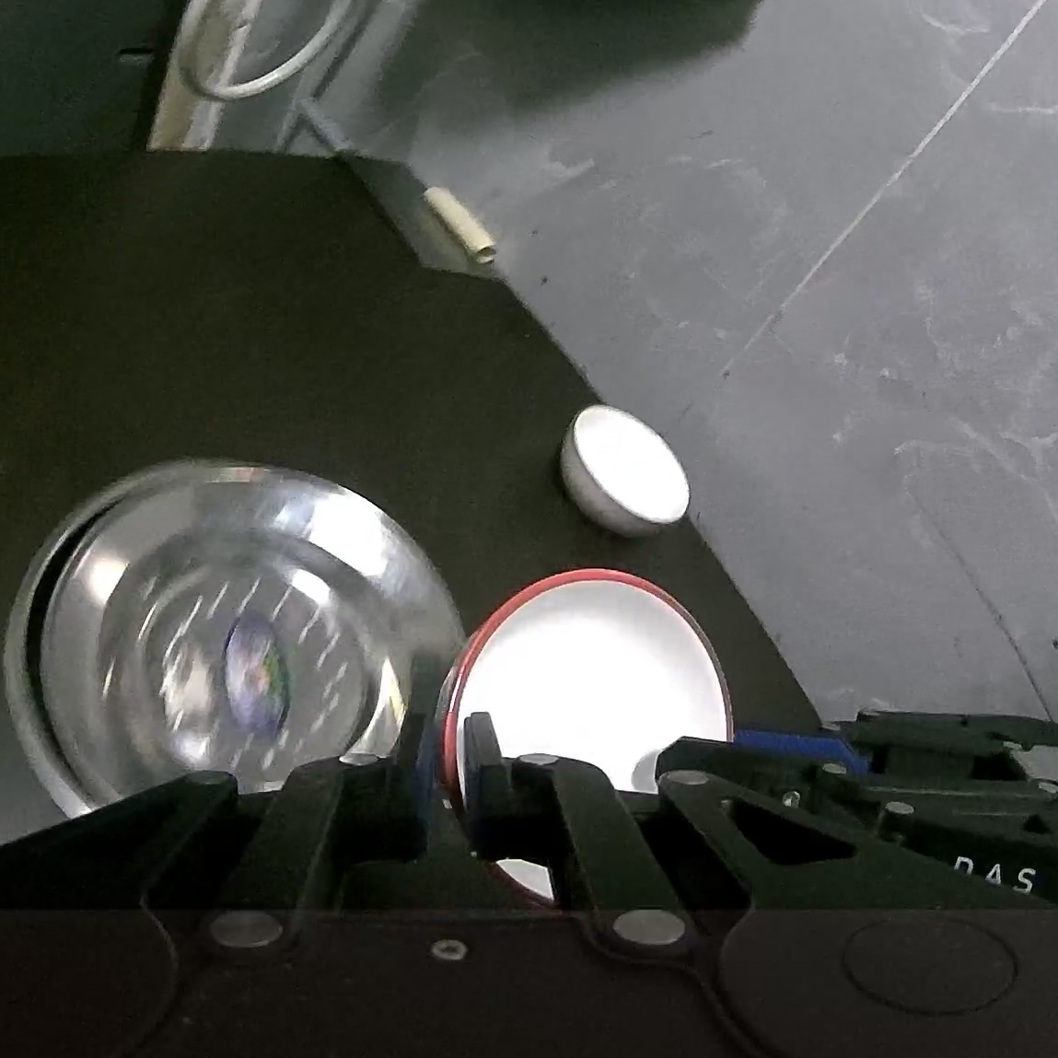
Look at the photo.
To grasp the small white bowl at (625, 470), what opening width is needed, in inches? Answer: I'd say 3.3 inches.
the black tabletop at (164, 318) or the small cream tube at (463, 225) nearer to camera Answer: The black tabletop is closer.
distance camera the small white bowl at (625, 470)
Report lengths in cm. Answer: I'd say 38.6 centimetres.
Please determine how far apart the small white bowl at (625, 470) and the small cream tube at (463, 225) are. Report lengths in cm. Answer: 27.5 centimetres
